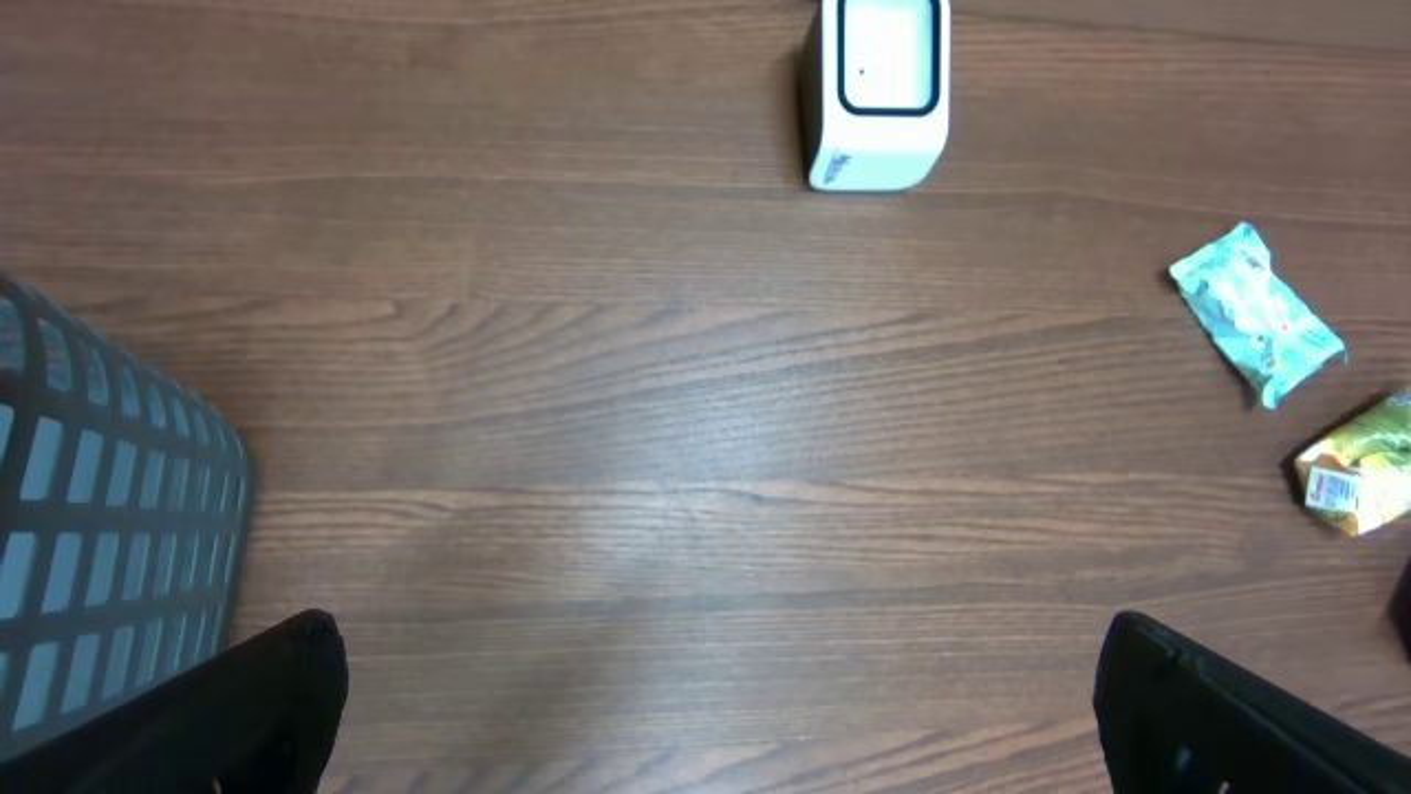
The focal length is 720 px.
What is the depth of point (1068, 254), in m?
0.549
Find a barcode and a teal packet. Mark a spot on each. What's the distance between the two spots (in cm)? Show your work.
Barcode: pixel (1330, 486), depth ~ 51.3 cm
Teal packet: pixel (1266, 329), depth ~ 53.1 cm
Offset in the image plane ~ 12.0 cm
Depth offset = 53.1 - 51.3 = 1.8 cm
Straight-line distance = sqrt(offset in the image plane**2 + depth offset**2) = sqrt(12.0**2 + 1.8**2) = 12.1 cm
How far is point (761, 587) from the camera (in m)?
0.465
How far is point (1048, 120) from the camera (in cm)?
57.1
